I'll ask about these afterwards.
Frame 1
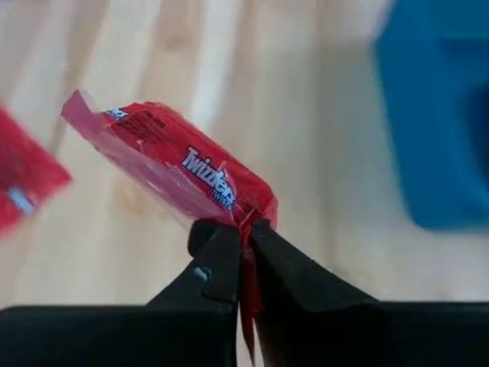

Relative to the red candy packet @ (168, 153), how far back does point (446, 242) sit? Point (446, 242) is 11.6 cm farther back.
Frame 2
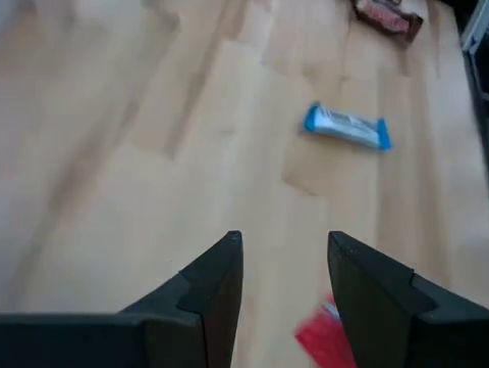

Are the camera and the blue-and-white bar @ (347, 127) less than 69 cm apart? Yes
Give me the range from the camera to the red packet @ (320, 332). Looks like 22.2 cm.
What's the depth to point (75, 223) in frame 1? Somewhere near 20.2 cm.
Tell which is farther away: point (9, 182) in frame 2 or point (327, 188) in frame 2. Point (327, 188) in frame 2, I'd say.
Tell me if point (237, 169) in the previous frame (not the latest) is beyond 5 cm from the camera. Yes
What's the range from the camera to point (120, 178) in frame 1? Point (120, 178) in frame 1 sits about 21.7 cm away.
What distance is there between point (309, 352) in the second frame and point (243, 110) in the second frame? approx 20.1 cm
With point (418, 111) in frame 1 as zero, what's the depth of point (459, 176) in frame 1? Roughly -3.9 cm.
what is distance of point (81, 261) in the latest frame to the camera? Around 20.7 cm.
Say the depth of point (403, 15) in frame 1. About 23.0 cm.
